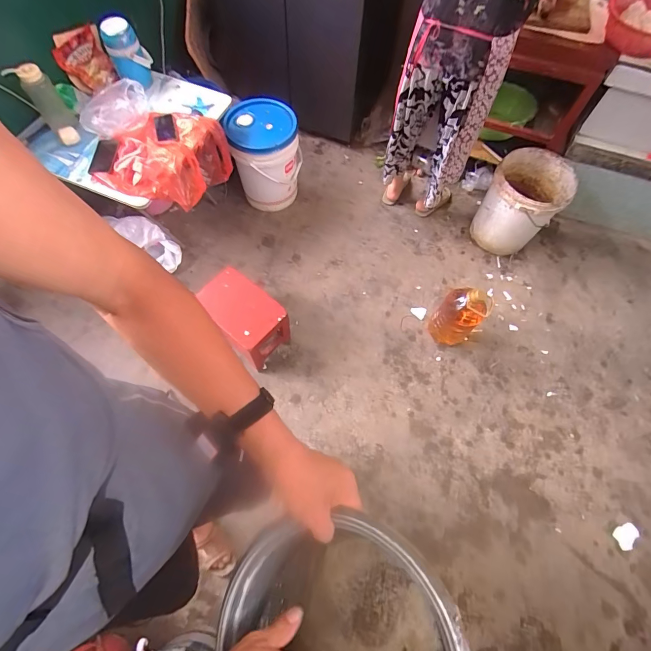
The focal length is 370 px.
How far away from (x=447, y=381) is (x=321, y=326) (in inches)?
22.65

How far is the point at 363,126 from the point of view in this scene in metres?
2.23

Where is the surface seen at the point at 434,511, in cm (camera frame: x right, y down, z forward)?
(38.9, 66.3, 130.9)

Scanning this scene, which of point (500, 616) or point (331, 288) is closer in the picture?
point (500, 616)

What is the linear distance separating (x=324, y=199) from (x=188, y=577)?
1.66 m

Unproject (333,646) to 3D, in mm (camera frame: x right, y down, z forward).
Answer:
(10, 434, 496)

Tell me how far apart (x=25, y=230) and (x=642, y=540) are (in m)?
1.86

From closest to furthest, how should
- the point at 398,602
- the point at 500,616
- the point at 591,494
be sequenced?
the point at 398,602 < the point at 500,616 < the point at 591,494

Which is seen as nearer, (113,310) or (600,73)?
(113,310)

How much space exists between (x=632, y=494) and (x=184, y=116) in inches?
86.55

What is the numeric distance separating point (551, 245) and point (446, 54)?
1118 mm

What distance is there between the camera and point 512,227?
1.65m

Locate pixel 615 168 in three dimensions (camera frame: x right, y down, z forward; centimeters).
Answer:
(132.2, -71.3, 166.9)

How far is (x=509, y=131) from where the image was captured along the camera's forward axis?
5.804 ft

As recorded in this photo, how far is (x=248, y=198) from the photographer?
1830 millimetres

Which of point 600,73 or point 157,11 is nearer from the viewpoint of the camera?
point 600,73

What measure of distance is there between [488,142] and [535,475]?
61.83 inches

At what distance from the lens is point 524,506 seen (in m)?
1.32

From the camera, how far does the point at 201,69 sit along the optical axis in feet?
6.26

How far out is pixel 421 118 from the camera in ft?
4.89

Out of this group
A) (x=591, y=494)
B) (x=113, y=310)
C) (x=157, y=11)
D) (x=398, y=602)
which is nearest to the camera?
(x=113, y=310)

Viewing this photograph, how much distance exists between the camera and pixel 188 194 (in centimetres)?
127.1

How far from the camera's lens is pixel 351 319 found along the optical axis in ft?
5.30
